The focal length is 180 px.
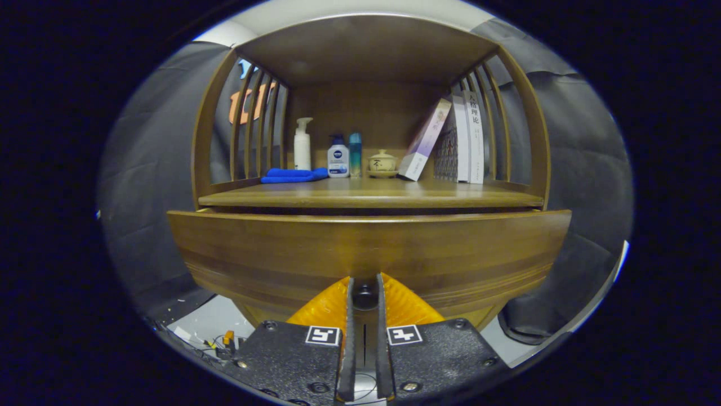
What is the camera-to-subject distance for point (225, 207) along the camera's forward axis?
0.587 feet

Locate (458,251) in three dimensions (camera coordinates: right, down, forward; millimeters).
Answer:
(83, 47, 143)

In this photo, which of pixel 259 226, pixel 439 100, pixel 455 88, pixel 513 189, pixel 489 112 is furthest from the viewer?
pixel 455 88

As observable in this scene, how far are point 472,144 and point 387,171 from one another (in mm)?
232

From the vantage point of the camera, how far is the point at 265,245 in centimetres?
14.7

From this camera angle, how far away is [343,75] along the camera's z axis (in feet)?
1.302

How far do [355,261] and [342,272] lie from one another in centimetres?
1.9

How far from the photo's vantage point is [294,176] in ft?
1.303

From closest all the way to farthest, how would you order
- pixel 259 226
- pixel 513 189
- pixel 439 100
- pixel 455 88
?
pixel 259 226
pixel 513 189
pixel 439 100
pixel 455 88

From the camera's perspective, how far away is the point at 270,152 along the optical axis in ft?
1.383

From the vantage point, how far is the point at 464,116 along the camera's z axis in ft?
1.070

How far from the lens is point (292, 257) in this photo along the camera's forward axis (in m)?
0.149

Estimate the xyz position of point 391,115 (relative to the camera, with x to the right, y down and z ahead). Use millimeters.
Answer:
(79, -311, 481)

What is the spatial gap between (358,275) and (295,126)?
0.547 m

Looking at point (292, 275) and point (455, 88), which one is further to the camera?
point (455, 88)

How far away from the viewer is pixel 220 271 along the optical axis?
0.162 meters

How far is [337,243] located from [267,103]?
0.516 metres

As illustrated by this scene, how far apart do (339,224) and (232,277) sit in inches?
6.73

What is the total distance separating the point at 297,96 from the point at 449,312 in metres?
0.714

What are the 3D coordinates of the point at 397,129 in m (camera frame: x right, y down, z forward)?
(0.097, -0.259, 0.494)

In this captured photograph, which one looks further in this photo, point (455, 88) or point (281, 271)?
point (455, 88)

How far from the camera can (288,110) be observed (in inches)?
18.57

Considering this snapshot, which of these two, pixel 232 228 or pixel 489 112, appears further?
pixel 489 112
